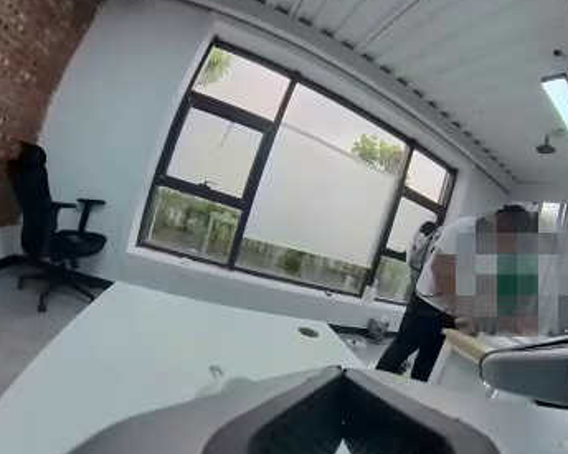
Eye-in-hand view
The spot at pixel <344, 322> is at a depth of 8.6 feet.
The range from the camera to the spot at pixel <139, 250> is 7.2 feet.
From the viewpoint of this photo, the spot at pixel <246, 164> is 8.2 feet away.
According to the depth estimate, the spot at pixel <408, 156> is 9.6 feet from the camera.
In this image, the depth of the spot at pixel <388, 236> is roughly 9.7 feet.
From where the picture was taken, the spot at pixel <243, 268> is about 8.5 feet away.
